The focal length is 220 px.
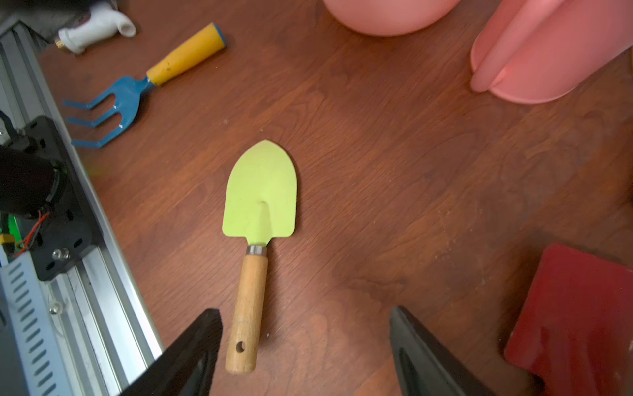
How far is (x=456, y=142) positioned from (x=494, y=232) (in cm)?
8.1

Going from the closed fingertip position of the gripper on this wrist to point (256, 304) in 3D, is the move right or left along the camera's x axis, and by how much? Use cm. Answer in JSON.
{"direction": "left", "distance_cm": 4.1}

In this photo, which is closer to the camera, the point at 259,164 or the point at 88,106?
the point at 259,164

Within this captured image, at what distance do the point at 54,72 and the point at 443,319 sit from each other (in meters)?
0.552

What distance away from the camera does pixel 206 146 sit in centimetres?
25.0

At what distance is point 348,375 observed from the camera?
17.9cm

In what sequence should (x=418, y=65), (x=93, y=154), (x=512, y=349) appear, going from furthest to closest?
(x=93, y=154) > (x=418, y=65) > (x=512, y=349)

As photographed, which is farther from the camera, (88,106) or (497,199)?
(88,106)

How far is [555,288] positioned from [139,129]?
16.60 inches

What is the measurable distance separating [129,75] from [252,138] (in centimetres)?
20.2

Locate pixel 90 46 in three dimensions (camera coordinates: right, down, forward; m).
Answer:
(-0.310, -0.199, 0.317)

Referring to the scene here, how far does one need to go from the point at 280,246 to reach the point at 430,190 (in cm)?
14.7

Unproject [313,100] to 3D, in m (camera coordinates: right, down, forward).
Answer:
(0.007, -0.096, 0.242)

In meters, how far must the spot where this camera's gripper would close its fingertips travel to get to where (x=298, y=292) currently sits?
0.109

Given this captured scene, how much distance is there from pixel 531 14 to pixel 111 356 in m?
0.421

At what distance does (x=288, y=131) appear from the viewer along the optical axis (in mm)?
239

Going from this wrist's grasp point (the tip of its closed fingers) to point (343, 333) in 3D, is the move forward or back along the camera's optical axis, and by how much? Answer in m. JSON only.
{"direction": "forward", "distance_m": 0.091}

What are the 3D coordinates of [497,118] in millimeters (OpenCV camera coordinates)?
(179, -67, 207)

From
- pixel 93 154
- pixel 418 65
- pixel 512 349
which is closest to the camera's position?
pixel 512 349

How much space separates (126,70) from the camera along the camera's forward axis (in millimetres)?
295

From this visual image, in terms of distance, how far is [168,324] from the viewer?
0.212m

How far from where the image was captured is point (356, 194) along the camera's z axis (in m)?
0.211

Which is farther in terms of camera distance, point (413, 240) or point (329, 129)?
point (329, 129)

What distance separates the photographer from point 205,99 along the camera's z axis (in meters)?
0.265

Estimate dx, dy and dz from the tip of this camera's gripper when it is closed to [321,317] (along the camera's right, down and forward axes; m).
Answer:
(0.012, 0.048, 0.097)

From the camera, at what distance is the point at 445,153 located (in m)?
0.207

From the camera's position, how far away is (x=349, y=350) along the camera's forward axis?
183 mm
